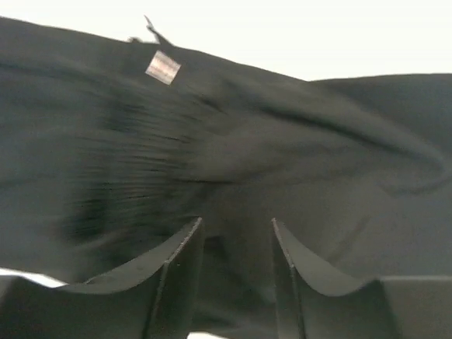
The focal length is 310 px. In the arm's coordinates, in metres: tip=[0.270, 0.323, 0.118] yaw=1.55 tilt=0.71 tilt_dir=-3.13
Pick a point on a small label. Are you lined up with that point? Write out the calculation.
Small label: at (163, 68)
Where the gripper would land if lowered vertically: (243, 194)
Gap right in the image ≈ -0.057 m
Gap up in the image ≈ 0.090 m
Image right, in the arm's axes = (cos(yaw), sin(yaw)) = (cos(1.55), sin(1.55)) = (0.021, 1.000)
Image up, in the arm's axes = (-sin(yaw), cos(yaw)) = (-1.000, 0.021)
Move = gap right × image right + gap up × image up = -0.057 × (0.021, 1.000) + 0.090 × (-1.000, 0.021) = (-0.091, -0.055) m
New position = tip + move = (0.270, 0.323) + (-0.091, -0.055) = (0.179, 0.268) m
Length of the move = √((-0.091)² + (-0.055)²) = 0.106 m
Lined up (within 0.02 m)? 0.106 ≥ 0.02, so no
